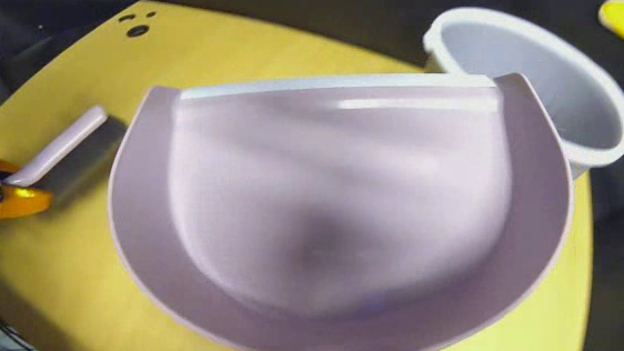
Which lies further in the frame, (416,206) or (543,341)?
(543,341)

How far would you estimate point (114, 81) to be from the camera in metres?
0.580

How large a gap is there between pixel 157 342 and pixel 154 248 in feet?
0.915

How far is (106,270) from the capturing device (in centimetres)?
37.7

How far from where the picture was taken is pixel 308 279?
15.7cm

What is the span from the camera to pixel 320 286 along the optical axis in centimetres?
15.5

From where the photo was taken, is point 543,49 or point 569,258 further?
point 569,258

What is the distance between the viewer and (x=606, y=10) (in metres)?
0.291

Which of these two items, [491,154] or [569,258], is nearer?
[491,154]

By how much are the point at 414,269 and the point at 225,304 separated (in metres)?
0.087

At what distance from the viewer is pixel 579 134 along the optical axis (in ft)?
0.988

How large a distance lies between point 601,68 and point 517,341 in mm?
463

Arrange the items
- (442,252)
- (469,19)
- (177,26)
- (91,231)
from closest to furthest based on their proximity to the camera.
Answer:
(442,252) → (469,19) → (91,231) → (177,26)

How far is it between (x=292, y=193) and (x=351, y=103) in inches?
2.32

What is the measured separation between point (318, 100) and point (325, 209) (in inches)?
2.44

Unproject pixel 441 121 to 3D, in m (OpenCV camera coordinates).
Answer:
(0.065, -0.031, 0.170)

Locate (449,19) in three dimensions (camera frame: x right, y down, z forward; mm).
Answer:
(137, -185, 314)

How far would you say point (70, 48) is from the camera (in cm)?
64.8

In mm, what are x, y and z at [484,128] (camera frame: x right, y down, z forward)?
(88, -28, 166)

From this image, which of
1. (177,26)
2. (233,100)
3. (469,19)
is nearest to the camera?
(233,100)

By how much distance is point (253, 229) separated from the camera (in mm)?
170

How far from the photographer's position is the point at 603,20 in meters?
0.308

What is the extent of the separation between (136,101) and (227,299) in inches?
20.73
